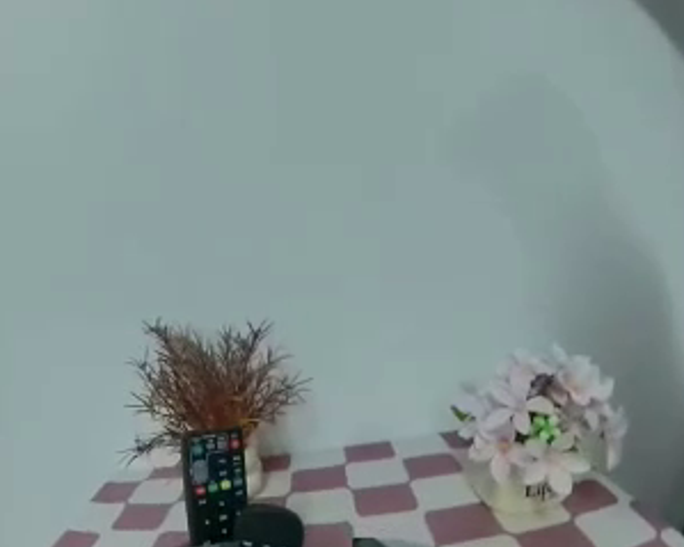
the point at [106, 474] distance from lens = 0.482 metres
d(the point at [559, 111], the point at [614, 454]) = 0.591 metres
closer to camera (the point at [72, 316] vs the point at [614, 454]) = the point at [614, 454]
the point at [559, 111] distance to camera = 0.608 metres
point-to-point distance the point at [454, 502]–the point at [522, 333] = 0.336 metres
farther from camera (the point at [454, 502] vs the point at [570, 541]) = the point at [454, 502]
